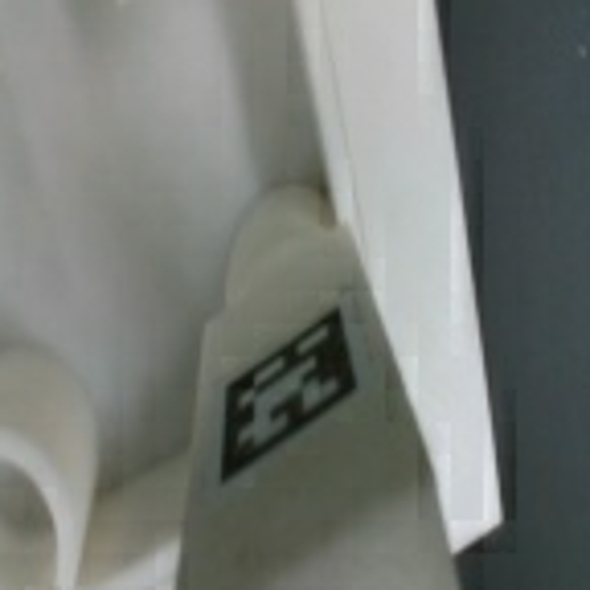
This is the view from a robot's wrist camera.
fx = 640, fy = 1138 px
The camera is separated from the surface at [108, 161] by 15.6 centimeters.
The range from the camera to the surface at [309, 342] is 10.5 centimeters.
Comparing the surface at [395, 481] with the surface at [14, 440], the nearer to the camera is the surface at [395, 481].
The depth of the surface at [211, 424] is 10.3 centimeters.
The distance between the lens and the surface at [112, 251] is 16.0 centimeters.
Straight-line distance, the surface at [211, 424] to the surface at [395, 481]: 3.9 centimeters.
